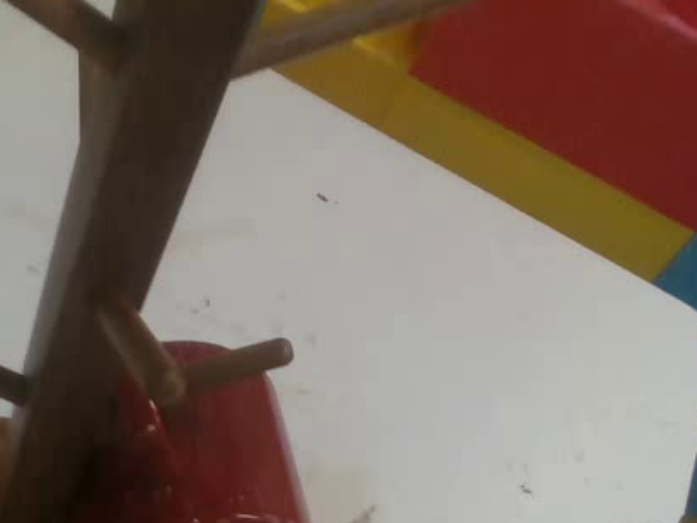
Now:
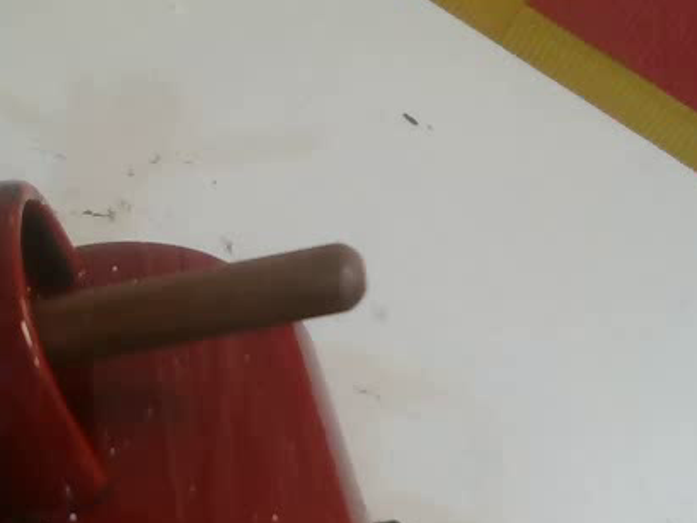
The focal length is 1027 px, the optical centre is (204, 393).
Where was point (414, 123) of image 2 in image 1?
[326, 201]
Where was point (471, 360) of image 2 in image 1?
[372, 364]
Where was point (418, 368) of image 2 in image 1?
[337, 373]
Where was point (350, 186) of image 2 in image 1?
[283, 250]
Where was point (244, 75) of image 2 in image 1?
[204, 176]
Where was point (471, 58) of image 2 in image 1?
[362, 144]
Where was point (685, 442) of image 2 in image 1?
[517, 408]
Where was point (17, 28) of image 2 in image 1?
[47, 158]
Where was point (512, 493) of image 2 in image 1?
[402, 449]
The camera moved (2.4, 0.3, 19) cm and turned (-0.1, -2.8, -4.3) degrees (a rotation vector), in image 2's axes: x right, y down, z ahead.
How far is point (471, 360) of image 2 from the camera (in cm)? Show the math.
In image 1: (372, 364)
Lens distortion: small
Corrected for the turn = (372, 364) rotated by (0.1, 2.8, 4.3) degrees = (426, 377)
Shift in x = 426 − 471 = -45 px
Pixels from centre = 426 − 204 = 222 px
Depth = (focal length × move right − pixels from centre × move ahead) ÷ shift = (1027 × 2.4 − 222 × 19) ÷ (-45) = (2464.8 − 4218) ÷ (-45) = -1753.2 ÷ (-45) = 39.0 cm
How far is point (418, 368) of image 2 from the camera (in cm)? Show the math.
In image 1: (337, 373)
Lens distortion: small
Corrected for the turn = (337, 373) rotated by (0.1, 2.8, 4.3) degrees = (390, 383)
Shift in x = 390 − 418 = -28 px
Pixels from centre = 390 − 204 = 186 px
Depth = (focal length × move right − pixels from centre × move ahead) ÷ shift = (1027 × 2.4 − 186 × 19) ÷ (-28) = (2464.8 − 3534) ÷ (-28) = -1069.2 ÷ (-28) = 38.2 cm
